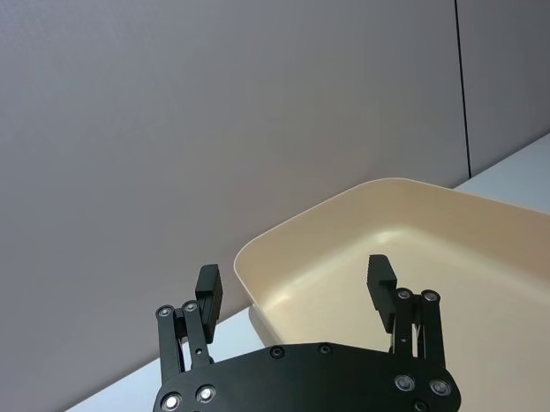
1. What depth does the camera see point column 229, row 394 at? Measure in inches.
roughly 4.3 in
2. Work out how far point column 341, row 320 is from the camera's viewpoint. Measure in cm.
roughly 35.7 cm
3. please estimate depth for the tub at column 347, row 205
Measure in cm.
roughly 44.4 cm
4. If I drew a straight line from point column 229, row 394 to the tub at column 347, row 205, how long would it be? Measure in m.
roughly 0.356 m
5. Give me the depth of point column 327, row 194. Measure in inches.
roughly 17.3 in
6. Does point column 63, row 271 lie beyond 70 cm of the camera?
no
